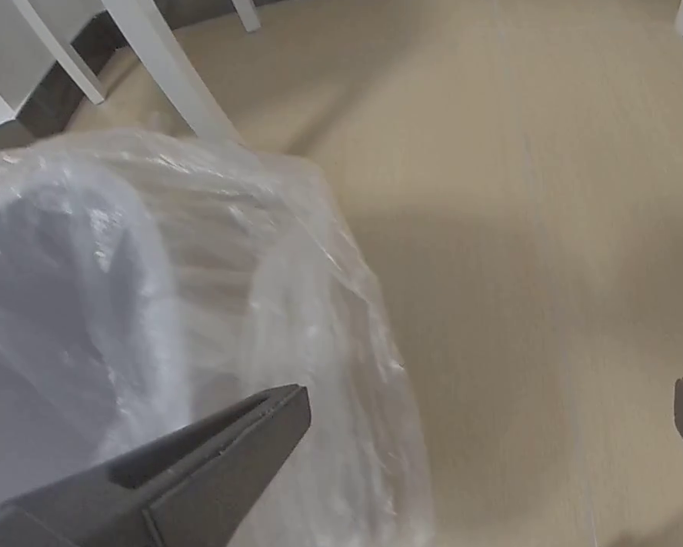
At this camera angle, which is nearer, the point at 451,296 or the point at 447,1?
the point at 451,296

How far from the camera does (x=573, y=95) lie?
0.365 m

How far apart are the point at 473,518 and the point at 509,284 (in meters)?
0.186

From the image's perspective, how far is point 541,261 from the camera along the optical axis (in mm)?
313

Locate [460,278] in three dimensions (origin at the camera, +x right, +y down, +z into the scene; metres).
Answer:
(0.100, 0.006, 0.335)

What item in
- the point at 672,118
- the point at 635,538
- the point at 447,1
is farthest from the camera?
the point at 447,1

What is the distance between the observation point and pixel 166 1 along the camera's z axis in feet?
2.218

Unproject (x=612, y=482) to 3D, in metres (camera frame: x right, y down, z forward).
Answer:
(0.179, 0.163, 0.231)

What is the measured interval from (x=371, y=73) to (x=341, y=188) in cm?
18.5

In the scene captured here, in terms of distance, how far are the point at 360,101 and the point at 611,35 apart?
0.356 metres

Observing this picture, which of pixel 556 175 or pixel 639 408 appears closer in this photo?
pixel 639 408

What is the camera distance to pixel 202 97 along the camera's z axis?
1.104ft

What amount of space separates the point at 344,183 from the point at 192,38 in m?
0.526

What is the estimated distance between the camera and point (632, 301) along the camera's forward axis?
26.9cm

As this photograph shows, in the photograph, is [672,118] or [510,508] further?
[672,118]

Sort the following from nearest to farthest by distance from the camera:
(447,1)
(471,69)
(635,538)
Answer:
1. (635,538)
2. (471,69)
3. (447,1)

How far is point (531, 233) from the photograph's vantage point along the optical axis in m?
0.326

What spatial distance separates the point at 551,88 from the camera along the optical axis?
379mm

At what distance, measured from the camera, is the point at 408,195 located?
386 millimetres

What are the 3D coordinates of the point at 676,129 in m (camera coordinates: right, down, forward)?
(0.351, -0.146, 0.302)

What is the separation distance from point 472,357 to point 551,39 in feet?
1.390

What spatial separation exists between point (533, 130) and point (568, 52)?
0.152 metres

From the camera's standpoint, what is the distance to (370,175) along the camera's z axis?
414mm
